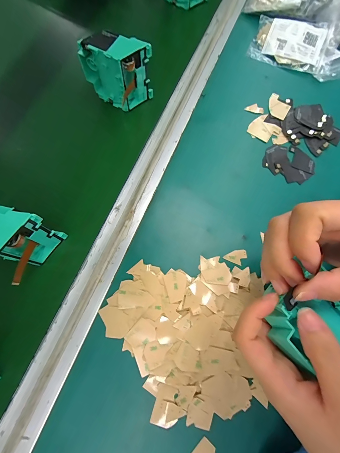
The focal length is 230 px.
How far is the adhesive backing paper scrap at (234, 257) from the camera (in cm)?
25.7
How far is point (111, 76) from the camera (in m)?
0.263
